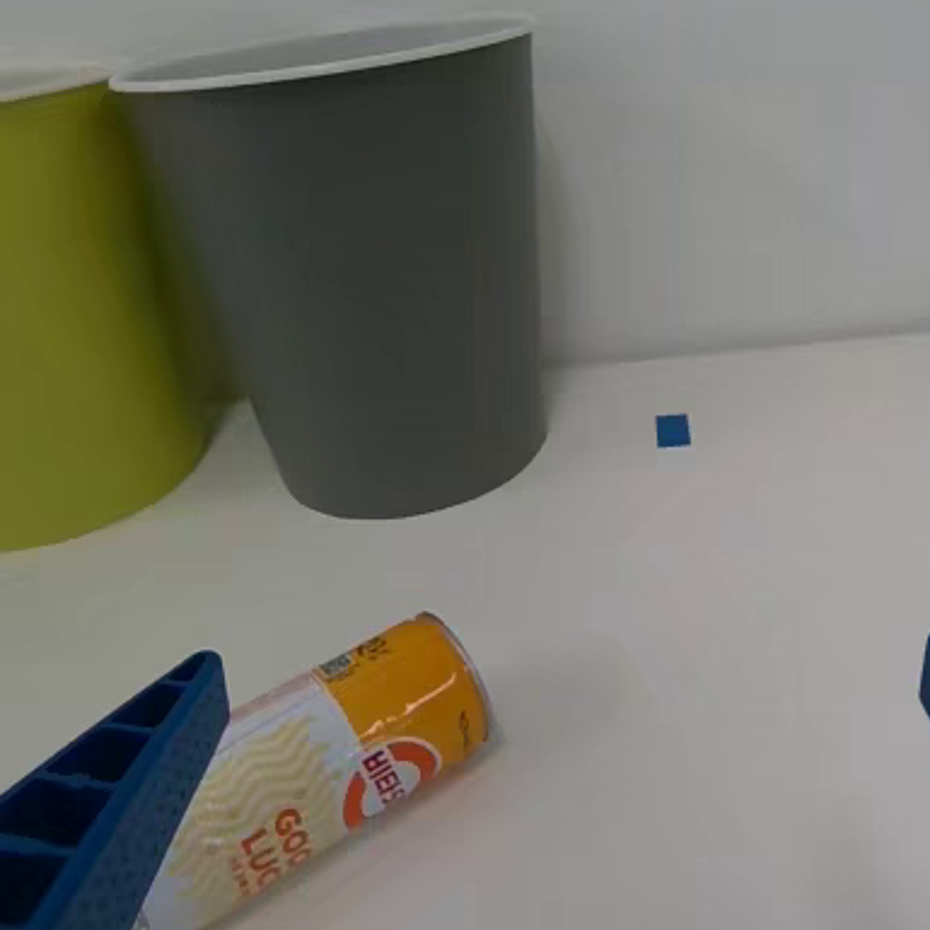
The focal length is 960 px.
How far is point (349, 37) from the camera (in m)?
0.550
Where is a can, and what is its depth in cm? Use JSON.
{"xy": [315, 781], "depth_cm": 29.7}
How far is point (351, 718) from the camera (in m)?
0.309
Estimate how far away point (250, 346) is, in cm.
46.8
